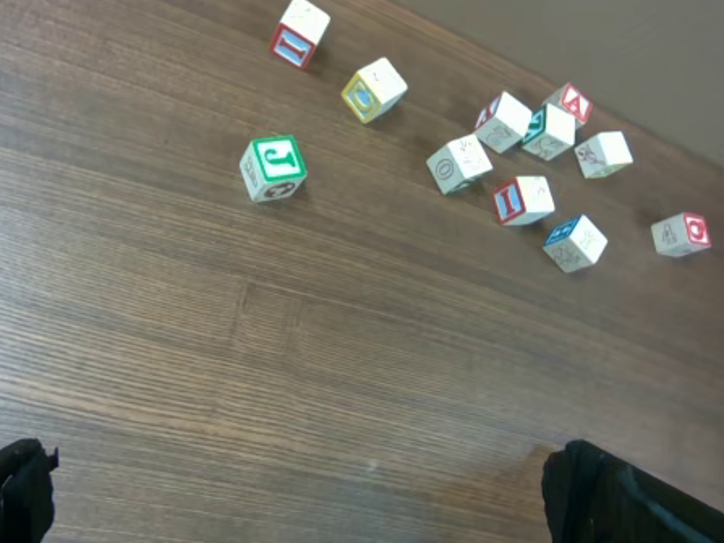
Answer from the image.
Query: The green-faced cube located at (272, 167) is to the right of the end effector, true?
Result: No
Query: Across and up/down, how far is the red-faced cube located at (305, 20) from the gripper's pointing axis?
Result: 0.3cm to the left / 7.5cm up
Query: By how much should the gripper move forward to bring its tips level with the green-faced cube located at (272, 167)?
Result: About 25.0cm
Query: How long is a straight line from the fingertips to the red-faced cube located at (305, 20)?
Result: About 34.6cm
